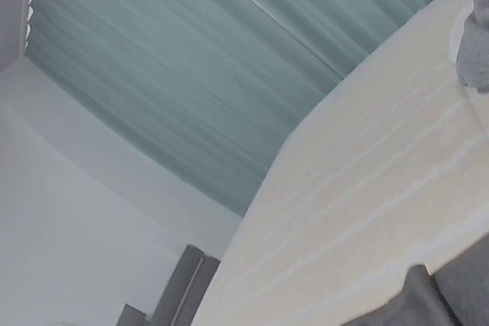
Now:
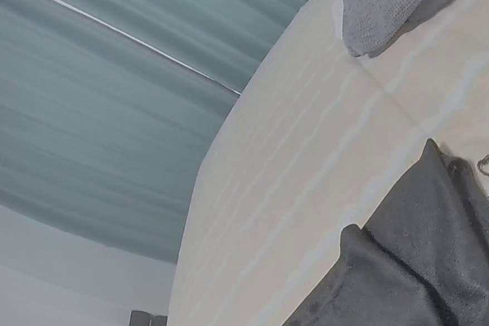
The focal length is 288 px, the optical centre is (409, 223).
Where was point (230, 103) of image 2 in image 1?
[331, 84]
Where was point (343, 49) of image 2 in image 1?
[452, 74]
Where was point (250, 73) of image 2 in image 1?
[356, 62]
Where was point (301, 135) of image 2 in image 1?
[393, 148]
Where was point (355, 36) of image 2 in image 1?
[469, 67]
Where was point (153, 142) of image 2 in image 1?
[250, 101]
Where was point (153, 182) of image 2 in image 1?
[241, 137]
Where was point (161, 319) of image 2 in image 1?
[213, 262]
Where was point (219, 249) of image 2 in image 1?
[286, 226]
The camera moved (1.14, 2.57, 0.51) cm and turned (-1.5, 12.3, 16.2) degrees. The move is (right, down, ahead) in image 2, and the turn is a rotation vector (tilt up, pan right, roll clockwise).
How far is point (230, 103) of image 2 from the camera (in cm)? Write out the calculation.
In image 1: (331, 84)
Lens distortion: too large to triangulate
Estimated depth ≈ 132.2 cm
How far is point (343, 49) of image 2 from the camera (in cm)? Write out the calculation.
In image 1: (452, 74)
Lens distortion: too large to triangulate
Estimated depth ≈ 34.6 cm
